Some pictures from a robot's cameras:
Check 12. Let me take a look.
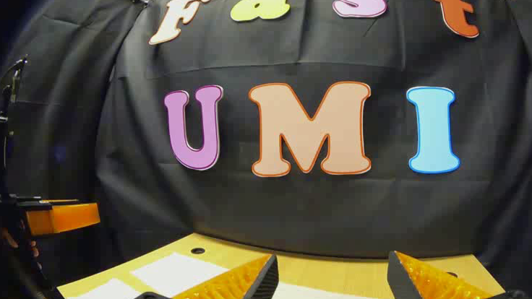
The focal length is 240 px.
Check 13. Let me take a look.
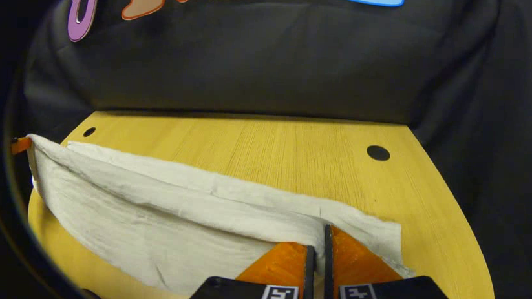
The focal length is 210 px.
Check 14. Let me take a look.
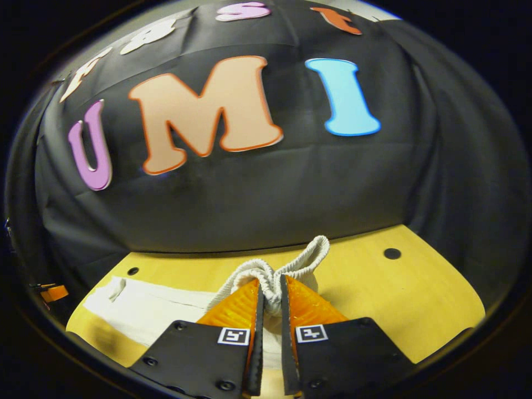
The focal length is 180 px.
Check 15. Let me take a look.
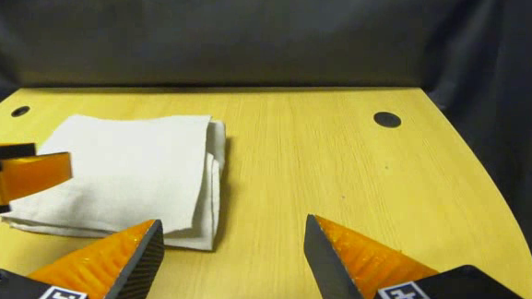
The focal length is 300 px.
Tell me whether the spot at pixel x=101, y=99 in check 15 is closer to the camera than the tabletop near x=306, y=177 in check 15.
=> no
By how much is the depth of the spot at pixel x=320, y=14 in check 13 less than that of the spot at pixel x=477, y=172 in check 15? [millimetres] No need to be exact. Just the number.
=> 83
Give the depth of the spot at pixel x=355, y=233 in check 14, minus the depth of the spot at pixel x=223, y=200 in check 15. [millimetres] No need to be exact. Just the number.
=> 106
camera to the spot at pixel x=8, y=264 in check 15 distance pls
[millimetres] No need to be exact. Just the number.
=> 263
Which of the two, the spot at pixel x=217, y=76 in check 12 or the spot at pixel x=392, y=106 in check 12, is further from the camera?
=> spot at pixel x=217, y=76 in check 12
